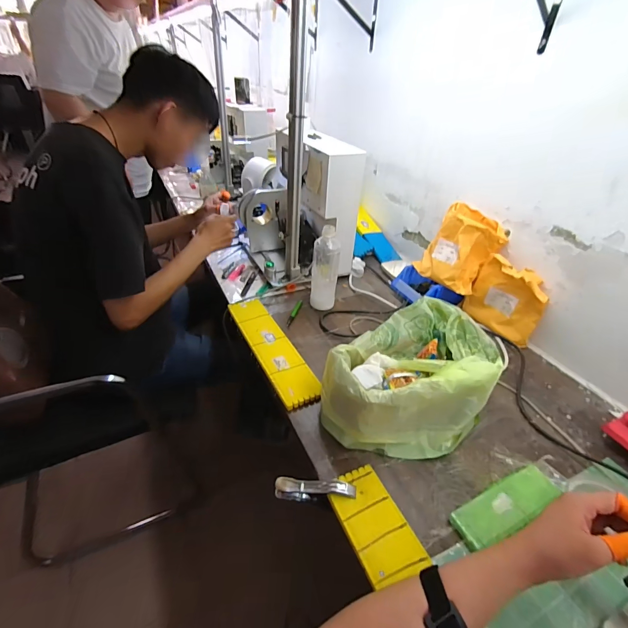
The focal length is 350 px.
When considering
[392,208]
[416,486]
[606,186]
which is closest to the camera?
[416,486]

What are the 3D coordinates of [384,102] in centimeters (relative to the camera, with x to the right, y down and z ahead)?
(22.3, -66.8, 112.0)

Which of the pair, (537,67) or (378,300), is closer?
(537,67)

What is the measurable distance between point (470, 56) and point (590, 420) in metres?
0.830

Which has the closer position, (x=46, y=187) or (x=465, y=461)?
(x=465, y=461)

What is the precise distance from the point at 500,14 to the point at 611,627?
1.033m

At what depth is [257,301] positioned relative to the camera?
35.22 inches

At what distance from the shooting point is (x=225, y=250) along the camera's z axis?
1142 mm

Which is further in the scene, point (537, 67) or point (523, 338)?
point (523, 338)

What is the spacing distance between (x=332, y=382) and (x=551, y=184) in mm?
598

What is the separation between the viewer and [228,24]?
201.6cm

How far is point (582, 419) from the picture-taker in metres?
0.659

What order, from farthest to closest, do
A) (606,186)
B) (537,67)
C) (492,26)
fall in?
(492,26), (537,67), (606,186)

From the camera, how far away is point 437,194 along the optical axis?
3.286 feet

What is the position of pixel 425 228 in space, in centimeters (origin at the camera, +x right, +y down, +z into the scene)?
(32.9, -25.3, 105.0)

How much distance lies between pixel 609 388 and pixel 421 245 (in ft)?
1.873

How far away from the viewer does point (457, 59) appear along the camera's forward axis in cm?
86.0

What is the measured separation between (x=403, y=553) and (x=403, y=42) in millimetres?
1203

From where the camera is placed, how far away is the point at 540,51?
683 millimetres

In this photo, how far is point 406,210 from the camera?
111.9cm

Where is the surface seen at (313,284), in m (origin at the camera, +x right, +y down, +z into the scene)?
(-0.001, -0.074, 0.888)

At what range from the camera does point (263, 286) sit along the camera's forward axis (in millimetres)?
984

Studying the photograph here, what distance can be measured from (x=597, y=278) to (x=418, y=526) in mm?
571
